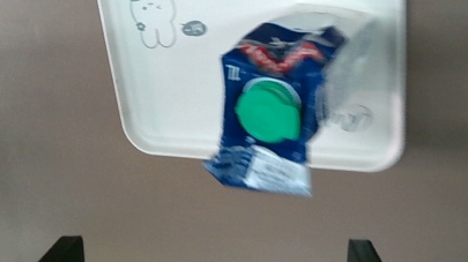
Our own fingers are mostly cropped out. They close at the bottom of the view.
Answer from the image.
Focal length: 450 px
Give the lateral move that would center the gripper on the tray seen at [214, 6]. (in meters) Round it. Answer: Roughly 0.02m to the left for the tray seen at [214, 6].
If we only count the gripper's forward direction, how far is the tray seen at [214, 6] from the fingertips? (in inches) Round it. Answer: It's 11in.
